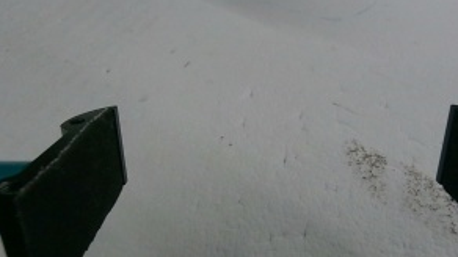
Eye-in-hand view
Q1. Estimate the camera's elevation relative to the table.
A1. It's 135 mm up.

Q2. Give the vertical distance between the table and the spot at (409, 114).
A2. Its height is 0 mm.

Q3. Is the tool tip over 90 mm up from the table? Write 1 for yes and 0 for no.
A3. 0.

